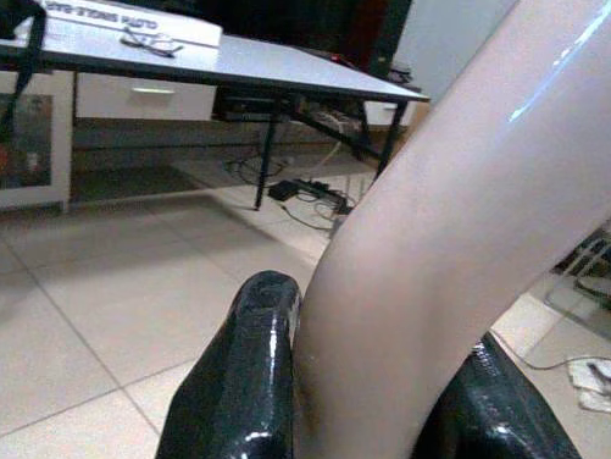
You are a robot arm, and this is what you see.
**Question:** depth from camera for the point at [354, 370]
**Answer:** 2.4 inches.

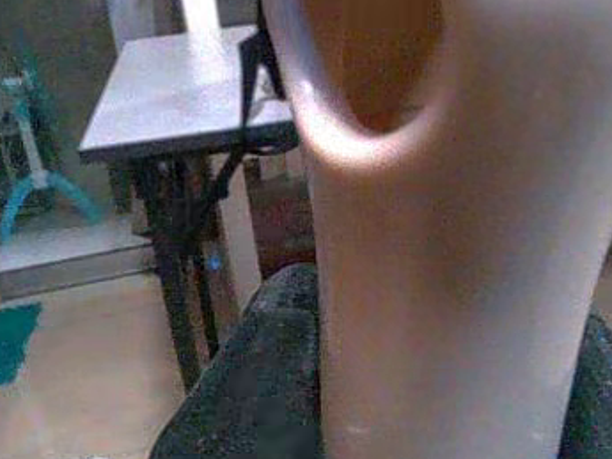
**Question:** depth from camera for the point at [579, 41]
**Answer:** 2.6 inches.

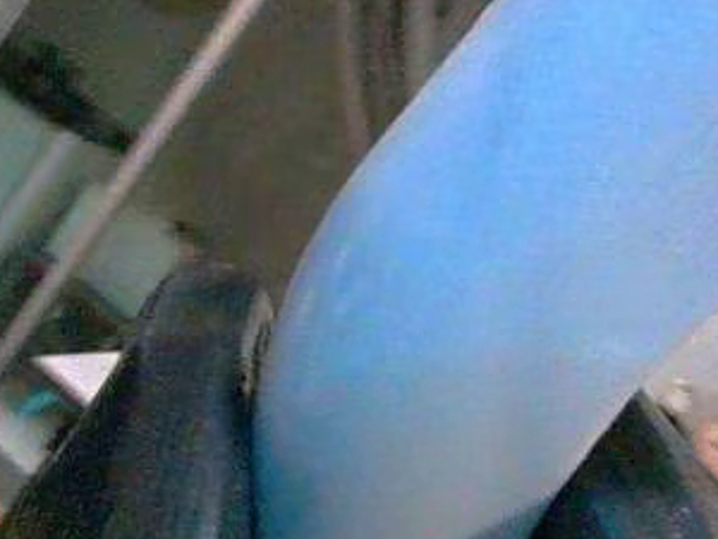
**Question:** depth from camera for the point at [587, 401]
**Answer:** 2.5 inches.

